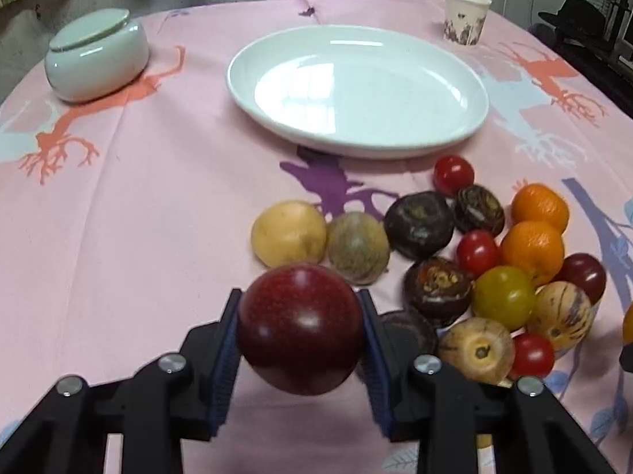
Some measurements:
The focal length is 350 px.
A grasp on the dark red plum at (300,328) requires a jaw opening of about 3.5 cm.
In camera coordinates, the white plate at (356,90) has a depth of 34.1 cm.
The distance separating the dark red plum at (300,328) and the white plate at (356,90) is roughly 29.9 cm.
